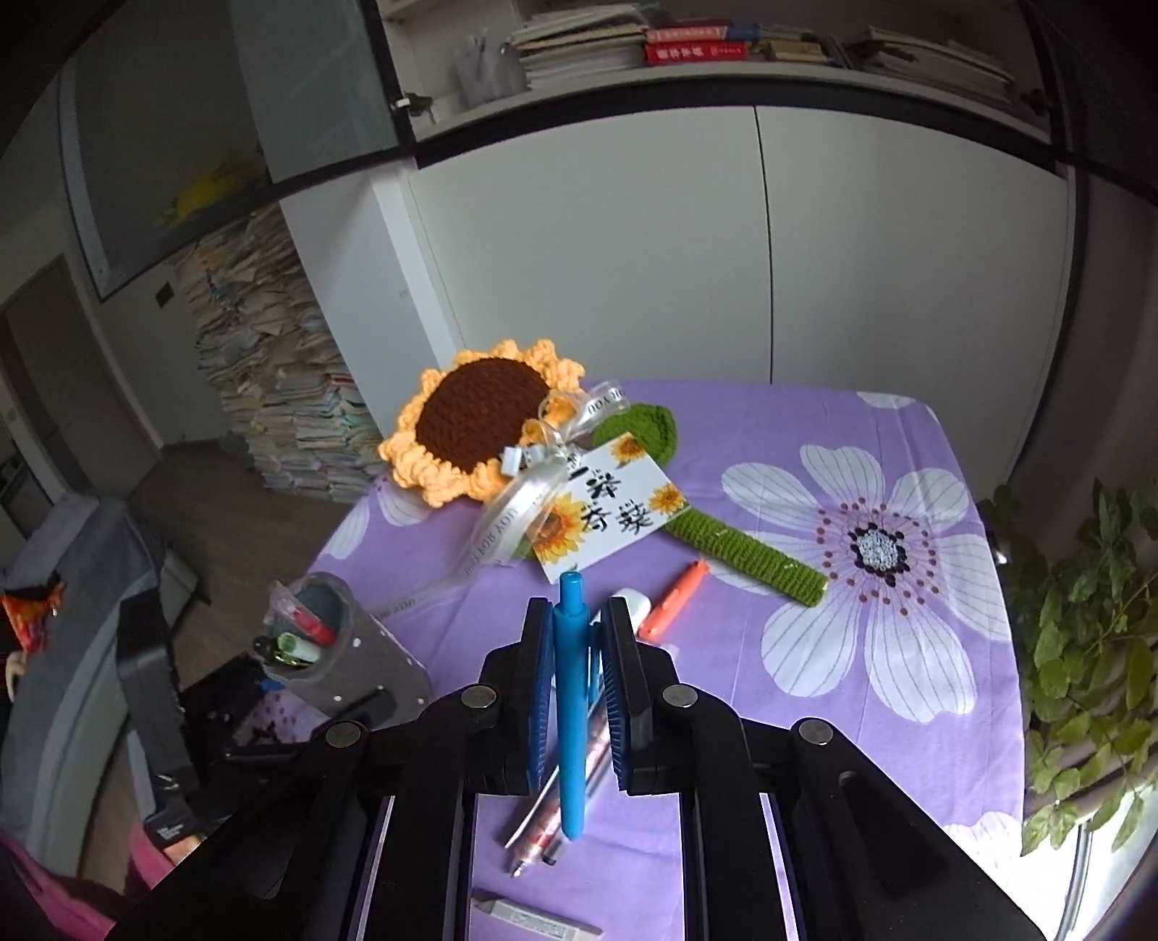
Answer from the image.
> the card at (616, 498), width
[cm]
10.2 cm.
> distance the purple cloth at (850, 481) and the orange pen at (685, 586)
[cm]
17.5 cm.
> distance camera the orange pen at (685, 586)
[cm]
27.5 cm.
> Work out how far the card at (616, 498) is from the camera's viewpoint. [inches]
12.6 in.
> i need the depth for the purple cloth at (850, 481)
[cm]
31.6 cm.
